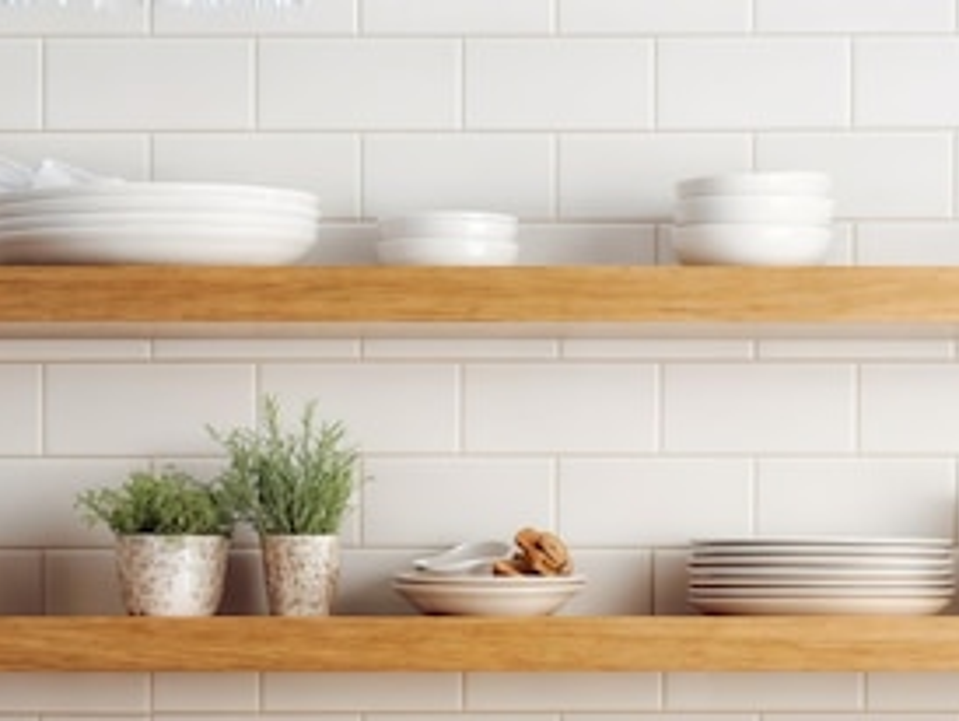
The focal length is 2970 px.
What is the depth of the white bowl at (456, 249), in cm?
348.2
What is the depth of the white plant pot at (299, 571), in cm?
350.6
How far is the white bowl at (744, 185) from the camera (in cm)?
346.1
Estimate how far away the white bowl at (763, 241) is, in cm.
346.5
